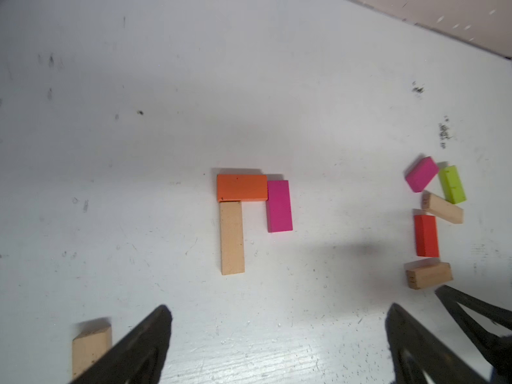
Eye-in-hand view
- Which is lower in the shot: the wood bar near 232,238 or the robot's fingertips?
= the robot's fingertips
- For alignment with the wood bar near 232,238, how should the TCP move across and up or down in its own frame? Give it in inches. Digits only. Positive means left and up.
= (2.0, -2.7)
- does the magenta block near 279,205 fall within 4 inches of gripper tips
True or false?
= false
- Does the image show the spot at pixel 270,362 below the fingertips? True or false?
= true
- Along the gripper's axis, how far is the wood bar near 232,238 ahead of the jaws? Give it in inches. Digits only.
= 5.3
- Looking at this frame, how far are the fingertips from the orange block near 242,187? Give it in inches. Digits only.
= 7.0
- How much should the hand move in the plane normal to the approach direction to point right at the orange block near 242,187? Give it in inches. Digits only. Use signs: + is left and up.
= (1.6, -1.0)
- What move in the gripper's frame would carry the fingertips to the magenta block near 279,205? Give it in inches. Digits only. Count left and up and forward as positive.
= (-0.1, -1.9, 6.7)
